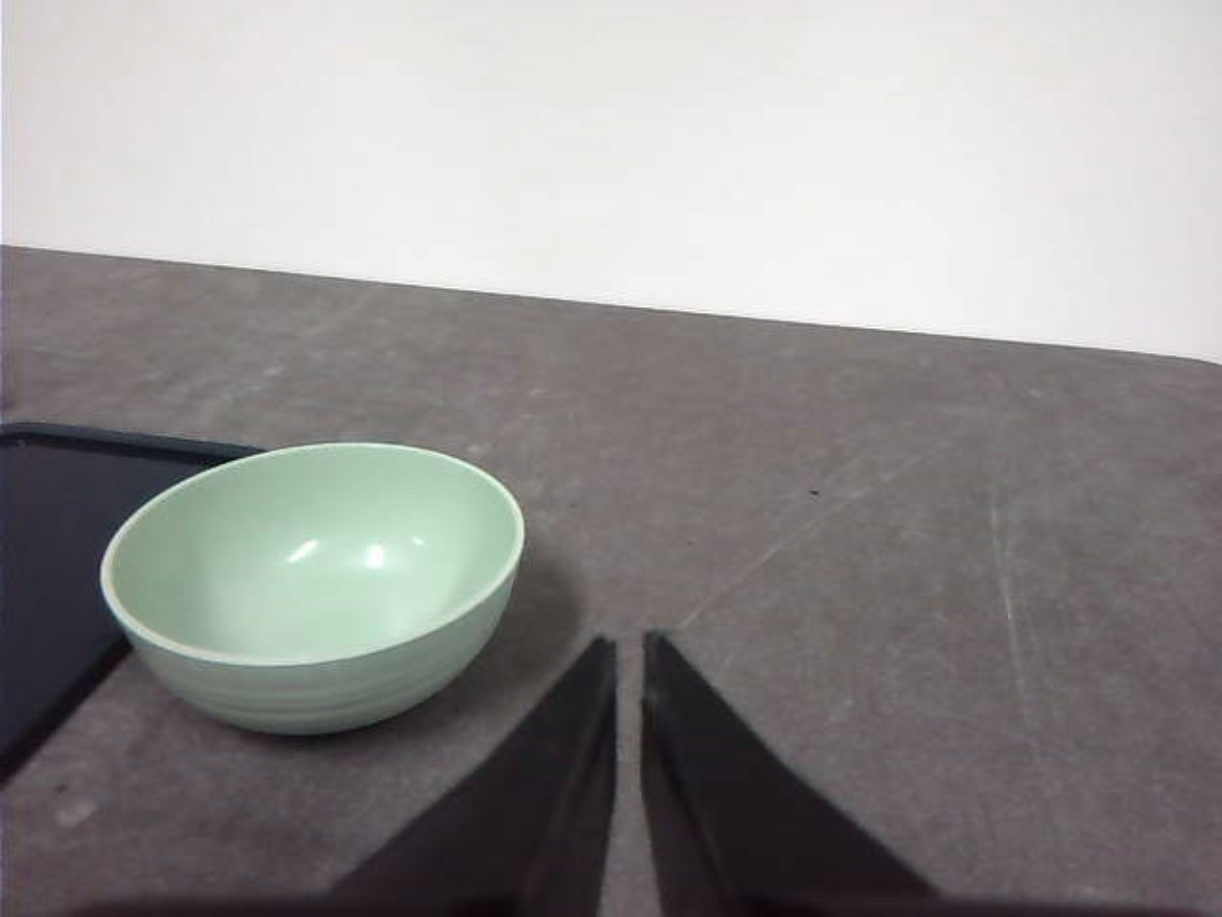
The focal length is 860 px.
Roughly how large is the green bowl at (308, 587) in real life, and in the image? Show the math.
Actual size ≈ 12.4 cm
Opposite edges: (102, 588), (510, 588)
Size in the image = 510 - 102 = 408 px
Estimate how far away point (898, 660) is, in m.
0.348
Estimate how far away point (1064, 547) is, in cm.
43.6
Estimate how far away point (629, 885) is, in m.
0.253
